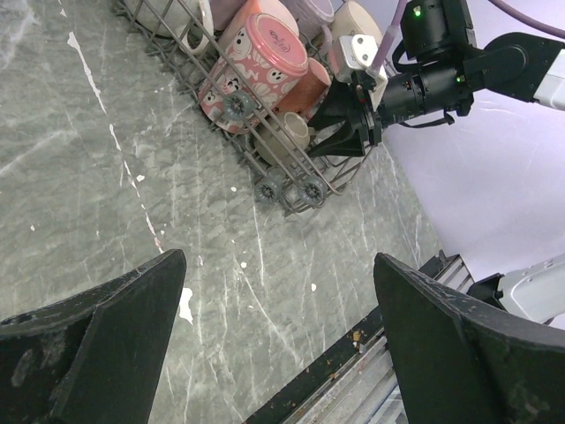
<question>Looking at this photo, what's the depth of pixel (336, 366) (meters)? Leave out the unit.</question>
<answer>0.433</answer>
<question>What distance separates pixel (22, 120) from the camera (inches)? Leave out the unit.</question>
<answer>11.7</answer>
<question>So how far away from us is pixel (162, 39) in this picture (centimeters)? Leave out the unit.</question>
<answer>43.8</answer>
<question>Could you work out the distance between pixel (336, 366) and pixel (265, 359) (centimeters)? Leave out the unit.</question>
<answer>12.2</answer>
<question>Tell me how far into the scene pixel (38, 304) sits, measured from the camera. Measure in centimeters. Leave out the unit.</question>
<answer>25.3</answer>
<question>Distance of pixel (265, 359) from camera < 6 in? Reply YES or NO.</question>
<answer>NO.</answer>
